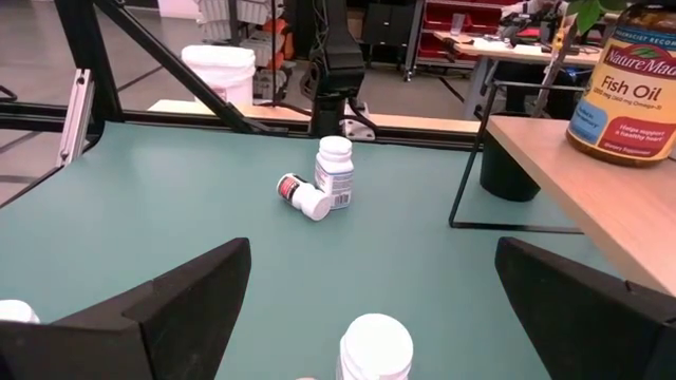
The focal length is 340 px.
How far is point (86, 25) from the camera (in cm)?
47.3
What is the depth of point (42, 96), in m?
2.452
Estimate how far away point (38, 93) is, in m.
2.503
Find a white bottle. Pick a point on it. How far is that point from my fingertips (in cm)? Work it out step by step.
Where the fingertips would meet: pixel (372, 249), depth ≈ 10.9 cm
White bottle: pixel (334, 168), depth ≈ 40.4 cm
Ahead = object depth − fingertip depth = 40.4 − 10.9 = 29.5 cm
Right of the fingertips ≈ -1.7 cm
Down from the fingertips ≈ -4.5 cm
Total distance = √(ahead² + right² + down²) = √(29.5² + (-1.7)² + (-4.5)²) = 29.9 cm
